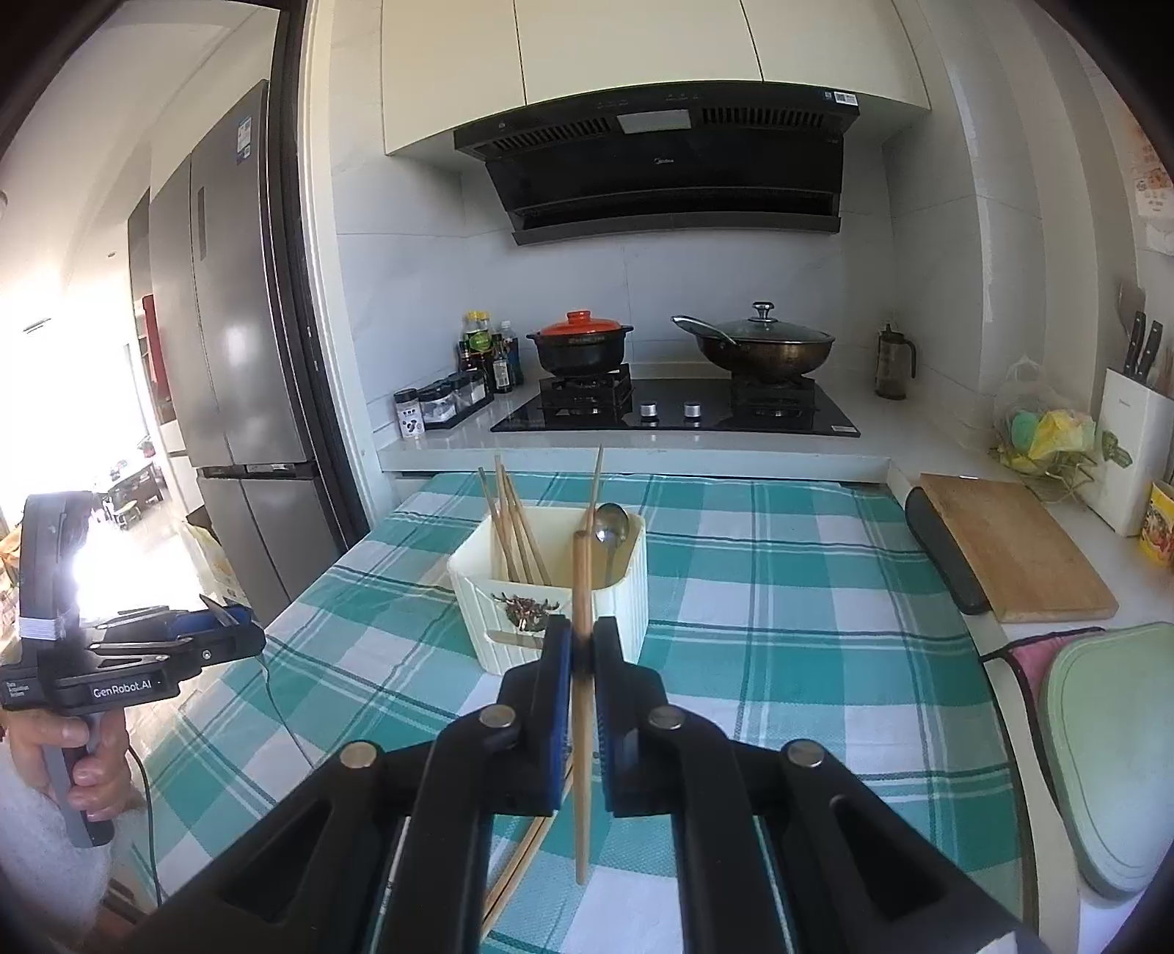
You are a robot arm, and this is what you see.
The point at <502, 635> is 61 millimeters above the table.
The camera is 336 millimeters above the table.
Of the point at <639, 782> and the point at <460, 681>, the point at <460, 681> is lower.
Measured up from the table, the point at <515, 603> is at 105 millimeters.
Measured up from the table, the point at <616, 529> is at 111 millimeters.
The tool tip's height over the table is 243 millimeters.
